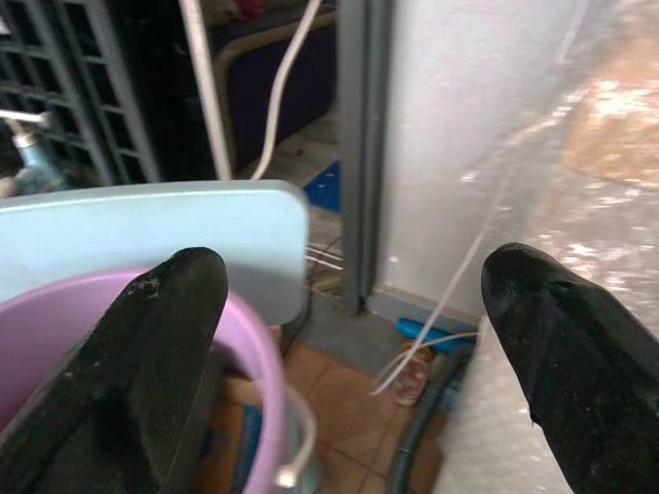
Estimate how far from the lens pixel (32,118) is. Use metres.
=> about 1.154 metres
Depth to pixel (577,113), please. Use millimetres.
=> about 187 millimetres
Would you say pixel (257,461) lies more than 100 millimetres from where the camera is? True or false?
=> true
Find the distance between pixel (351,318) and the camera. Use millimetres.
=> about 1113 millimetres
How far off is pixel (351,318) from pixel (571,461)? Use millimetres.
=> about 1055 millimetres
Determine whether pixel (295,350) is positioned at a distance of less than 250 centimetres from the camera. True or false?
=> true
